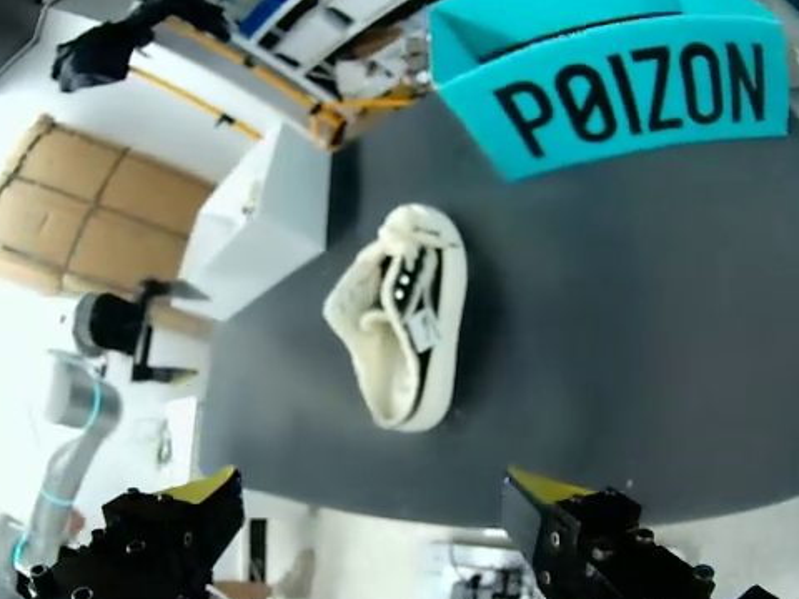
Query: Looking at this photo, what's the depth of the shoe located at (393, 308), in cm? Answer in a sentence.
Result: The shoe located at (393, 308) sits 30.3 cm from the camera.
Query: how wide the shoe located at (393, 308) is, in cm? Answer in a sentence.
Result: The shoe located at (393, 308) is roughly 13.9 cm across.
